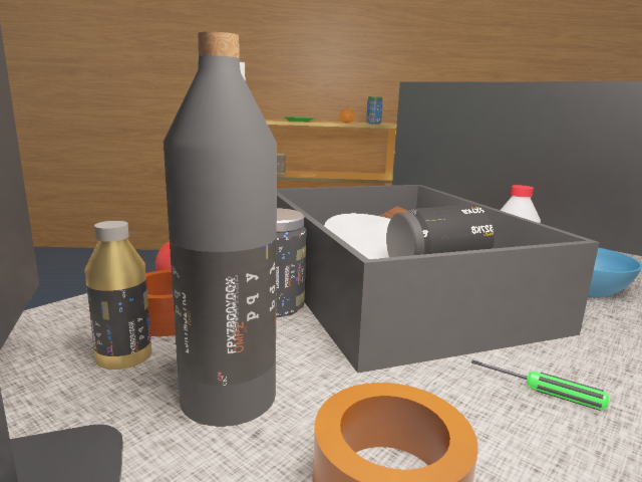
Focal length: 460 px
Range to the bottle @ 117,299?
approximately 0.450 m
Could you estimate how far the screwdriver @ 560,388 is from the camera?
approximately 0.440 m
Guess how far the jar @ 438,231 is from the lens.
approximately 0.584 m
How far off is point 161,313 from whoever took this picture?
approximately 0.530 m
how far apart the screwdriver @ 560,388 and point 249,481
approximately 0.299 m
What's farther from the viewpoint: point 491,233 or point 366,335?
point 491,233
